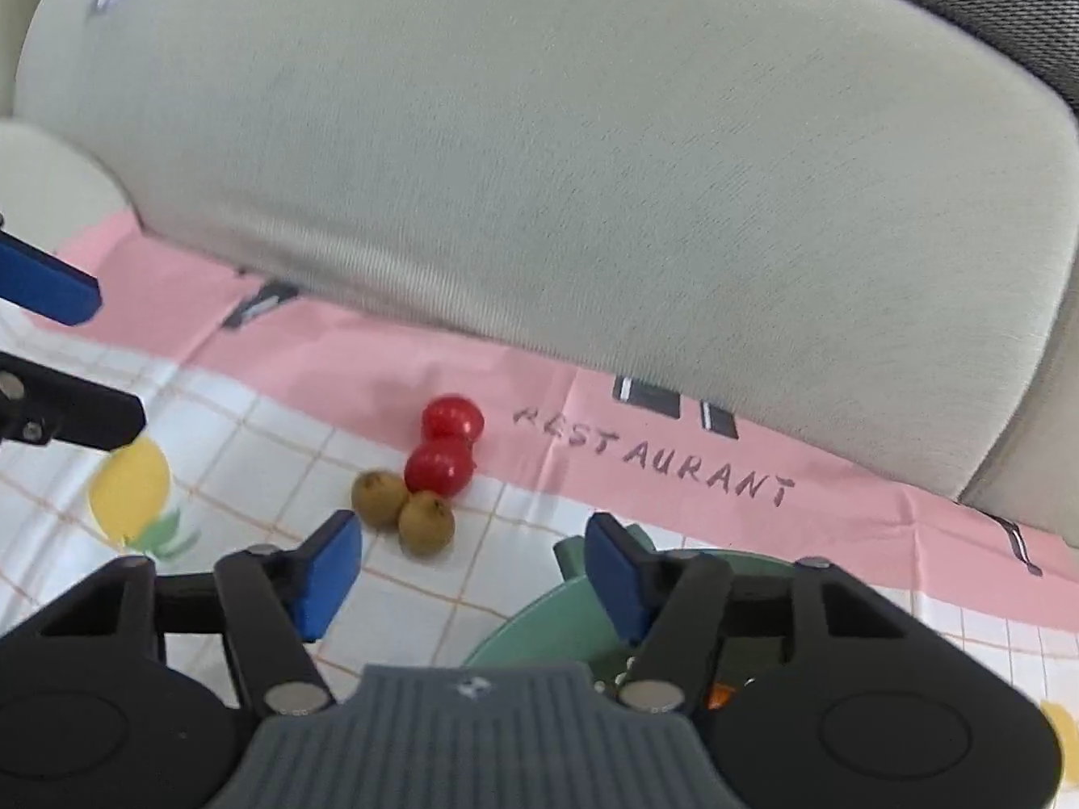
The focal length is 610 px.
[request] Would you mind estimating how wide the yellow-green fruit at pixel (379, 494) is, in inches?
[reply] 1.1 inches.
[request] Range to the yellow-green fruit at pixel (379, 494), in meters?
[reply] 0.275 meters.
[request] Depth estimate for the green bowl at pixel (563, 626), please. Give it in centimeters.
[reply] 19.9 centimeters.
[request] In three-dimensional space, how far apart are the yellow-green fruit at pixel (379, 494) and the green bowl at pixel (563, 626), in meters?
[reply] 0.112 meters.
